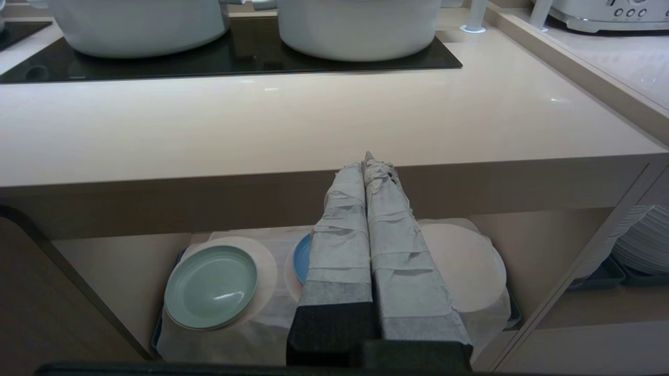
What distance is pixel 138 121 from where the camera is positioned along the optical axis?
45.2 centimetres

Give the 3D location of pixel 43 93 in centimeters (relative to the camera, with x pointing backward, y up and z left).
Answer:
(-51.5, 15.0, 45.4)

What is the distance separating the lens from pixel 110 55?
59.4 cm

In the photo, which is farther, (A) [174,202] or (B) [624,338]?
(B) [624,338]

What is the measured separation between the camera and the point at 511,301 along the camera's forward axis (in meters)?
0.739

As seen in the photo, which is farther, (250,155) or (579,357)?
(579,357)

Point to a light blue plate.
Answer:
[302, 259]

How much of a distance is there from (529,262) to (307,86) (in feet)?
1.855

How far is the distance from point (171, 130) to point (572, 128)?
52.3 cm

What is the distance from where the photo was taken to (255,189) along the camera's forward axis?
378 mm

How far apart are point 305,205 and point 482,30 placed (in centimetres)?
62.3

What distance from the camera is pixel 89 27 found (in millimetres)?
562

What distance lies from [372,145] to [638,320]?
85.2 cm

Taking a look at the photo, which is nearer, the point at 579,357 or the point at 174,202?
the point at 174,202

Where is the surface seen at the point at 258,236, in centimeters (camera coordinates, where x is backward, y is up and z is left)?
(-82.8, -11.3, 19.2)

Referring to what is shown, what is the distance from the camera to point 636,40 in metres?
0.707

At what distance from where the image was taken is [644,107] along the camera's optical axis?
1.422 ft

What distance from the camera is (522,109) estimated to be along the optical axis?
47.3 cm

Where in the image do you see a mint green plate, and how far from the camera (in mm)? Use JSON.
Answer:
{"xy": [211, 287], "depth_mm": 719}
